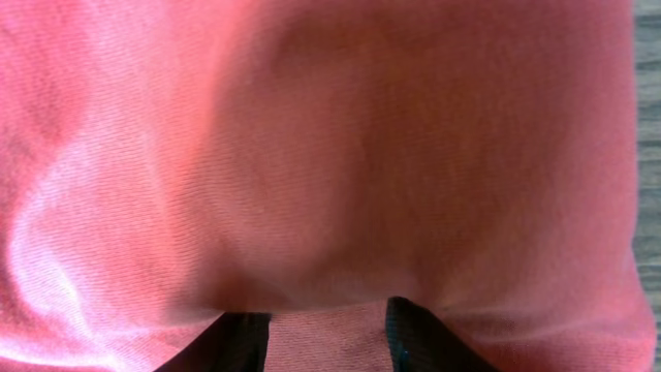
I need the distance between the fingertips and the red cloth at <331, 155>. About 4.5 centimeters
